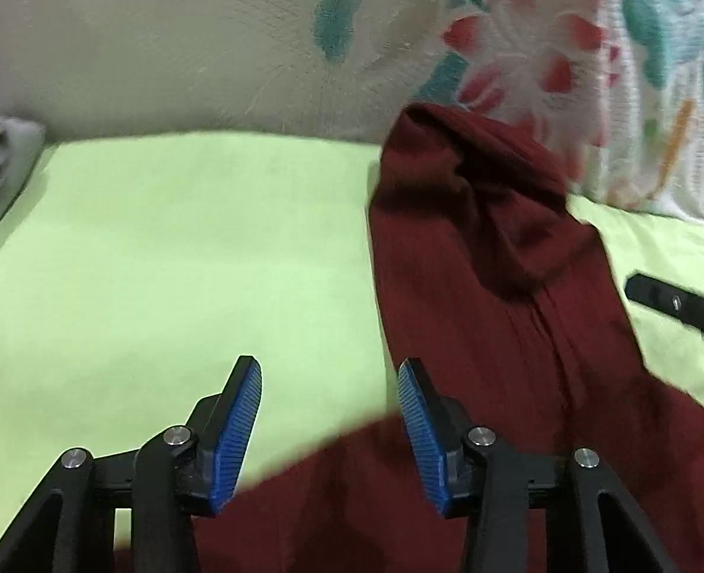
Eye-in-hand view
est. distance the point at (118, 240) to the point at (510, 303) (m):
0.25
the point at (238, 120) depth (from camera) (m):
0.25
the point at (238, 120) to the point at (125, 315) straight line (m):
0.17
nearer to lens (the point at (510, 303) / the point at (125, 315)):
point at (125, 315)
